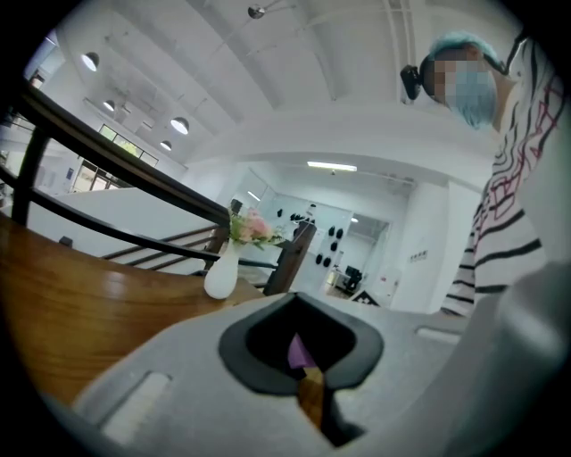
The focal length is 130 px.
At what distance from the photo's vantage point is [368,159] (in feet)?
5.087

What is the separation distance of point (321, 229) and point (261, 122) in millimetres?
3276

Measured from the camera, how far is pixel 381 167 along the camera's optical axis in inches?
61.30

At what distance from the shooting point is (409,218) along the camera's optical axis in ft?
8.357

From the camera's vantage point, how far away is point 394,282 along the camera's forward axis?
7.123 feet

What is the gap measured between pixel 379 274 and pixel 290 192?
11.536 feet

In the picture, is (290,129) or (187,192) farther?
(290,129)

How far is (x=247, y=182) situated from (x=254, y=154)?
1.458 meters

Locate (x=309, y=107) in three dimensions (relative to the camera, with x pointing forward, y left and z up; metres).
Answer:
(2.324, -0.370, 2.621)

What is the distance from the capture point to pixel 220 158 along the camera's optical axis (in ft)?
10.590

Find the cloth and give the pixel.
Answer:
(301,354)

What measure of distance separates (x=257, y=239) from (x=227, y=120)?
15.958ft

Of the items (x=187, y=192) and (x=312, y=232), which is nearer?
(x=187, y=192)

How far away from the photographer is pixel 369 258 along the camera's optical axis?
3508mm

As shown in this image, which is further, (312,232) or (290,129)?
(290,129)

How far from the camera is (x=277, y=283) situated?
1.351 m

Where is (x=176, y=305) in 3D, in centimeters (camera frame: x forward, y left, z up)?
(26.4, 30.8, -20.6)

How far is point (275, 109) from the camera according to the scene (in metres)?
2.852
